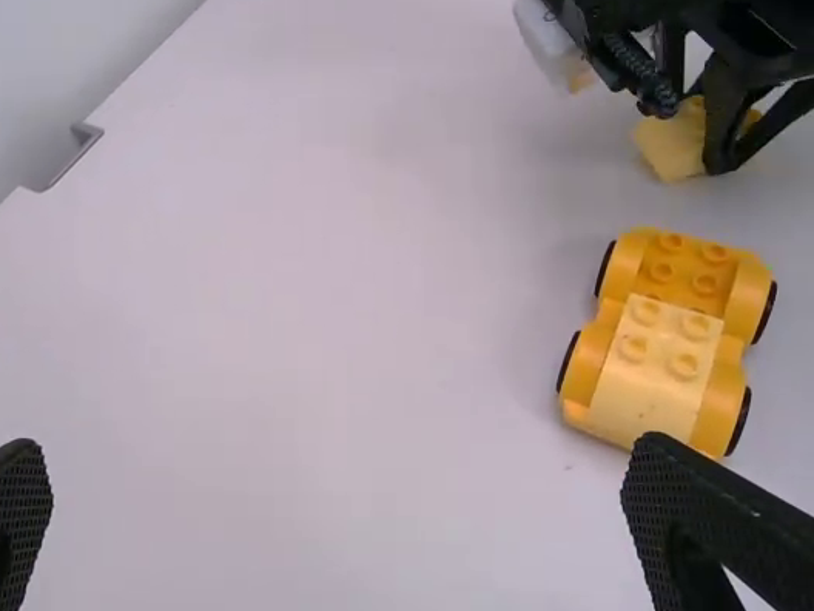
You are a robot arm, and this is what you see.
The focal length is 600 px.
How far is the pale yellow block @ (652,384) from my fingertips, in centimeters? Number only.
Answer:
15
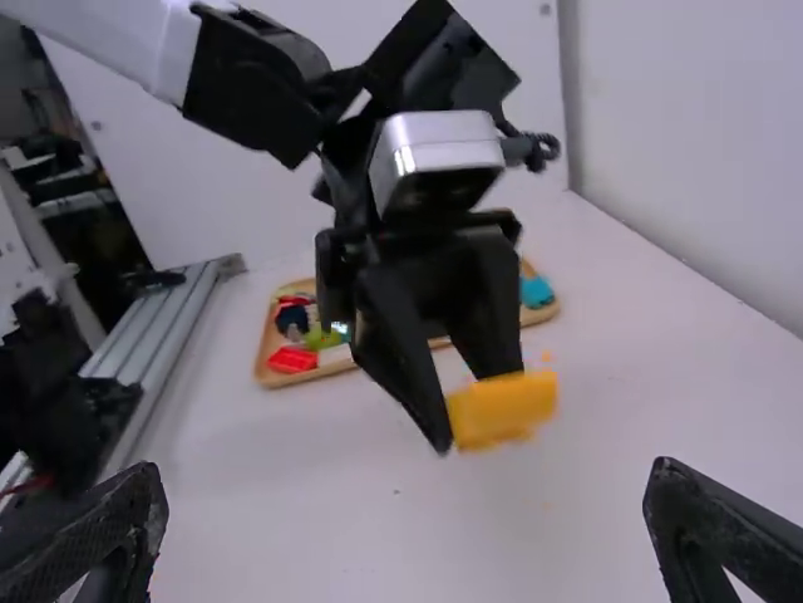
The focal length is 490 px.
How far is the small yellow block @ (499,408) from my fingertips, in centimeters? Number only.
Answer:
8
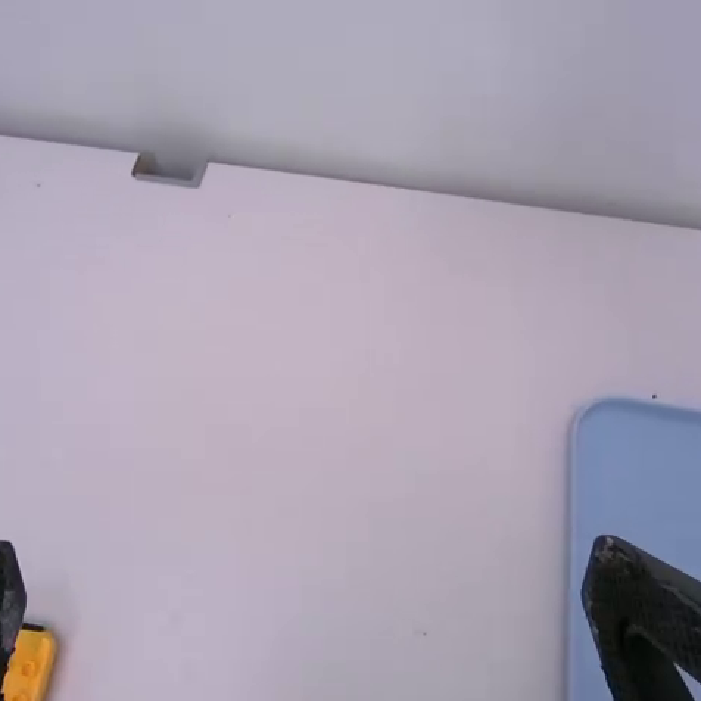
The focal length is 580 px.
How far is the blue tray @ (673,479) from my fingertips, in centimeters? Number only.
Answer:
38
